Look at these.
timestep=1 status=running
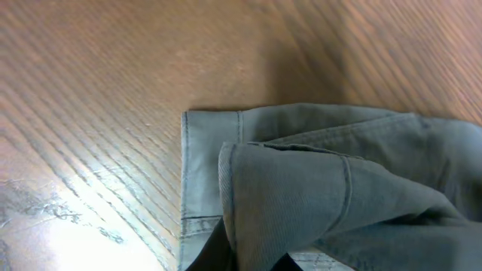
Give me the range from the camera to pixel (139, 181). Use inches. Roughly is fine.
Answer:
approx. 6 inches
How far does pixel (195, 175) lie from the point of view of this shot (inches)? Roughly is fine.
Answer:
approx. 7 inches
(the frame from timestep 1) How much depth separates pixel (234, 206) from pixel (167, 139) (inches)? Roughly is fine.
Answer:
approx. 3 inches
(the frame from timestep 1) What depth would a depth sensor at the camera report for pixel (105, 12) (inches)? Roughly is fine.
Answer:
approx. 6 inches
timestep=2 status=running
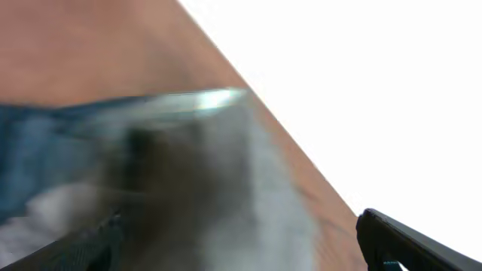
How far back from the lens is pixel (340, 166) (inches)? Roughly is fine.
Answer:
approx. 20 inches
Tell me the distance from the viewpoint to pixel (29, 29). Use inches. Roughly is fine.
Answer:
approx. 12 inches
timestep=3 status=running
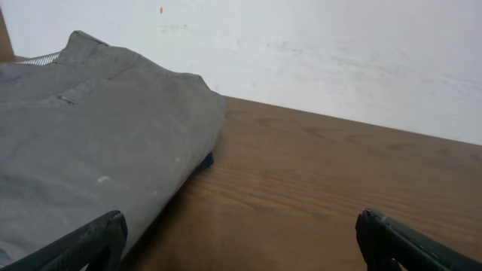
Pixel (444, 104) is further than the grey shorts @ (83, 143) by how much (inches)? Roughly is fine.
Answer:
approx. 15 inches
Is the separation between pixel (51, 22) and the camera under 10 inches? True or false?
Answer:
false
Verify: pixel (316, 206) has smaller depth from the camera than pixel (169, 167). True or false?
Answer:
false
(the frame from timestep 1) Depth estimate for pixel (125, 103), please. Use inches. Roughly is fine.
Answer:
approx. 6 inches
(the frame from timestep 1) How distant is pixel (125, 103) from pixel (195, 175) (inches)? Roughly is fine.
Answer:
approx. 3 inches
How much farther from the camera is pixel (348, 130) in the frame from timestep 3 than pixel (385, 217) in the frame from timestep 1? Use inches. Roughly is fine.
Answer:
16 inches
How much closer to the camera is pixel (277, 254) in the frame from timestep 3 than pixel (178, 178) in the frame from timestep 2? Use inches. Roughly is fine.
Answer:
3 inches
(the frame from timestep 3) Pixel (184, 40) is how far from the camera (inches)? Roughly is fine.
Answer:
approx. 21 inches
